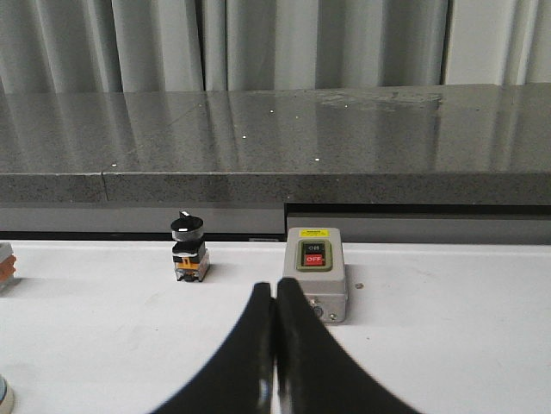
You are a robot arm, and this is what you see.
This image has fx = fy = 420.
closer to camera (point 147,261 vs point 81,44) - Point 147,261.
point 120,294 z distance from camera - 17.8 in.
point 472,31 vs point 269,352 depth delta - 35.7 in.
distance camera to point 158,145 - 24.9 in.
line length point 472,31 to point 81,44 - 38.0 in.
